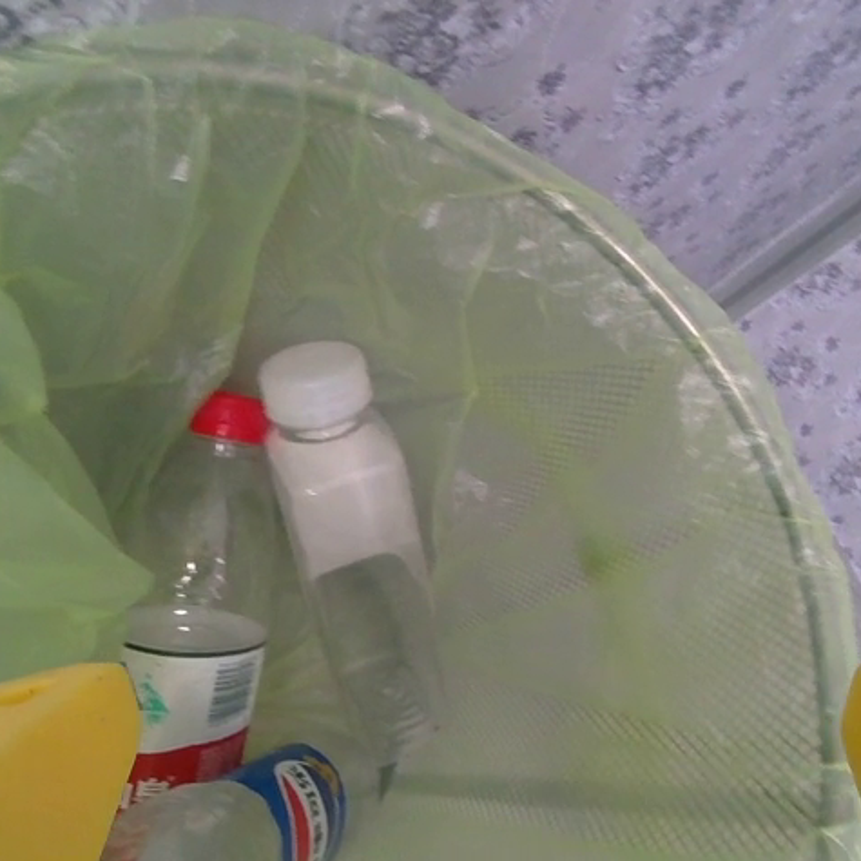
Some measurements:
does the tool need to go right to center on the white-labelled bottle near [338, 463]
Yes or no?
No

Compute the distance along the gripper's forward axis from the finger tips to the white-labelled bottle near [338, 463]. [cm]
17.2 centimeters

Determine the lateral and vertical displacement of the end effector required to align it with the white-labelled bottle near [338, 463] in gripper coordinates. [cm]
5.7 centimeters to the left, 5.5 centimeters down

